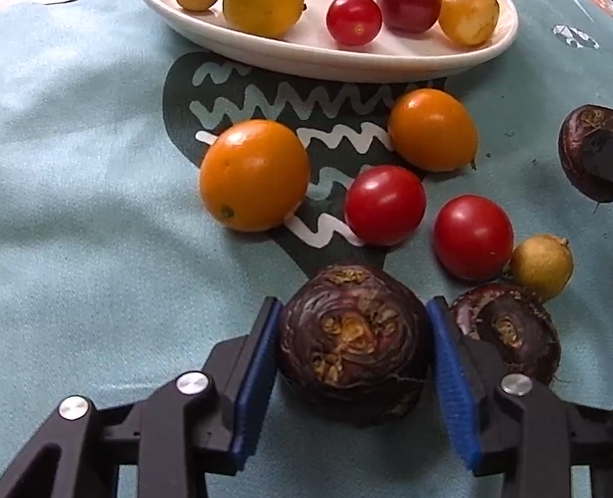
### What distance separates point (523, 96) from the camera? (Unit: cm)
~20.7 centimetres

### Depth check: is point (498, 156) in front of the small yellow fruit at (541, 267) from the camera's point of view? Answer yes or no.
no

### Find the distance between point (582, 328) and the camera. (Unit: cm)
~13.8 centimetres

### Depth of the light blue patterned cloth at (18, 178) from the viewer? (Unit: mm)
~143 millimetres

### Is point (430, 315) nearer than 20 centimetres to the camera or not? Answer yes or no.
yes

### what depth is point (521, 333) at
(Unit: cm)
~11.1 centimetres

